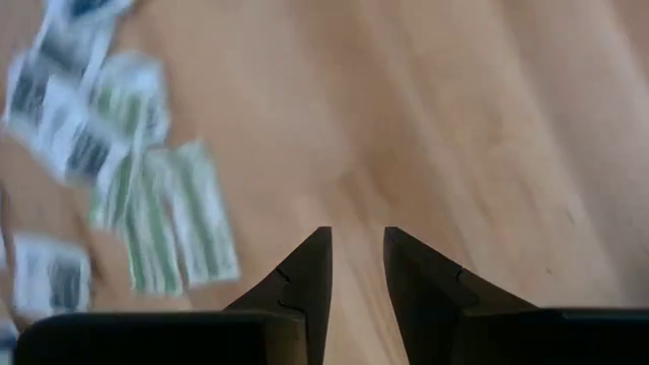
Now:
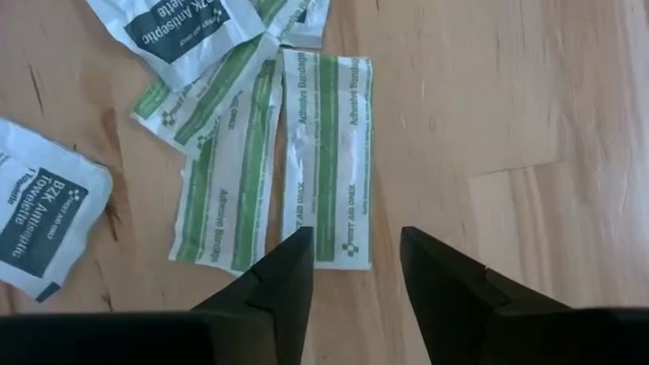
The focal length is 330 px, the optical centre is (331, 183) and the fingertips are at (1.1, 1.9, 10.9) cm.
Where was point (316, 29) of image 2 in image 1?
[161, 135]
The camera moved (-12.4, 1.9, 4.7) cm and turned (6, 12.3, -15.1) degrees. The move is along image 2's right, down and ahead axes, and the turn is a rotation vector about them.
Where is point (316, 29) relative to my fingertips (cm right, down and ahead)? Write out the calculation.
Match in image 1: (161, 135)
Lens distortion: small
Without the rotation = (161, 135) rotated by (-6, -12.3, 15.1) degrees = (81, 107)
Parallax in x = 81 − 316 = -235 px
Pixels from centre = 81 − 331 = -250 px
Depth = (focal length × move right − pixels from centre × move ahead) / parallax = (330 × (-12.4) − (-250) × 4.7) / (-235) = (-4092 − (-1175)) / (-235) = -2917 / (-235) = 12.4 cm
Right of the camera = (x − centre x) × depth / focal length = (316 − 331) × 12.4 / 330 = -0.6 cm
Down from the camera = (y − centre y) × depth / focal length = (29 − 183) × 12.4 / 330 = -5.8 cm
From the fingertips = (right, down, depth) − fingertips = (-0.6, -5.8, 12.4) − (1.1, 1.9, 10.9) = (-1.7, -7.7, 1.5) cm
Between the fingers? no
